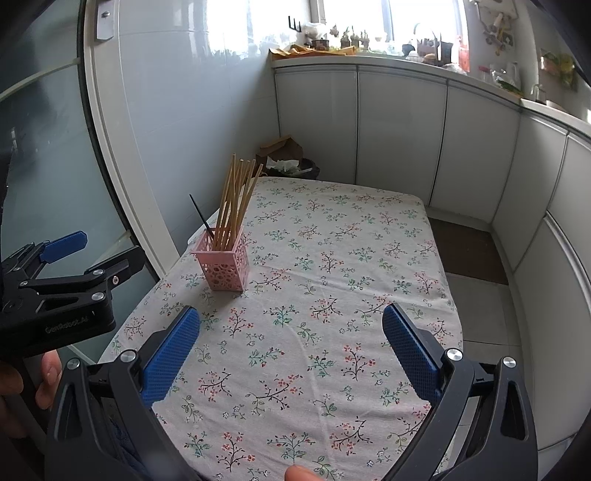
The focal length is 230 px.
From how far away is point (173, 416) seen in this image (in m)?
0.229

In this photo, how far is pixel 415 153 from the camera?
86.7cm

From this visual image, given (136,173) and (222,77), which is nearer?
(136,173)

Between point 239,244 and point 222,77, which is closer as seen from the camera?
point 239,244

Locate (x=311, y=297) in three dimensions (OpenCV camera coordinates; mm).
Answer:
(36, 92, 397)

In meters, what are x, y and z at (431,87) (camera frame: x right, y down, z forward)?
(0.588, -0.660, 0.645)

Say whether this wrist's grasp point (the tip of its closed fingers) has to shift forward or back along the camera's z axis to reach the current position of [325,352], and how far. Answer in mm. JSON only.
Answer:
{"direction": "forward", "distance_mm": 184}

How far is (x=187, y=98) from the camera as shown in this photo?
524mm

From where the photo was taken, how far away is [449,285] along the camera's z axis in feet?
2.423

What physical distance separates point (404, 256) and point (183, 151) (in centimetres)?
65.5

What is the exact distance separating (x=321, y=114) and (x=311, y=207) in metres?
0.603

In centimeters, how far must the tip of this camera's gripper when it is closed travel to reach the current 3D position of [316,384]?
21.6

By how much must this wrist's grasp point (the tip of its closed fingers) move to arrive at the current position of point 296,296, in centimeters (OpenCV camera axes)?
(0.7, 5.5, 27.1)

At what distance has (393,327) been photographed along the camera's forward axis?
0.096 meters

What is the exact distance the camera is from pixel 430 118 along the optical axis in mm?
736

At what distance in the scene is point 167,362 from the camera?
0.076 m

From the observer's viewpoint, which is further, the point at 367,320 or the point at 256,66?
the point at 256,66

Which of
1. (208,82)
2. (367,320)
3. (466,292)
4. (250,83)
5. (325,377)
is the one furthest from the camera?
(250,83)

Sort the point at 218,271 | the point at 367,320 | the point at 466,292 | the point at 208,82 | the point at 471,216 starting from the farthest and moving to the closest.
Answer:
the point at 471,216 > the point at 466,292 > the point at 208,82 > the point at 218,271 > the point at 367,320

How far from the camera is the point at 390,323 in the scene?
0.099 m

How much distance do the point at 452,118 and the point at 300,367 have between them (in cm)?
106.8

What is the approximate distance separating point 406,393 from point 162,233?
549mm

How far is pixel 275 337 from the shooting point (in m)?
0.339

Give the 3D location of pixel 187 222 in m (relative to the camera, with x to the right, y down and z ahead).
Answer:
(-0.331, -0.074, 0.675)

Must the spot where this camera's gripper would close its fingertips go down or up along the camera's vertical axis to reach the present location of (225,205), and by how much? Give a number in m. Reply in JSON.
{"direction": "up", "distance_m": 0.105}

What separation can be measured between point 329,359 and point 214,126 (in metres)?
0.749

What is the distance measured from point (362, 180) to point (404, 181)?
21.2 cm
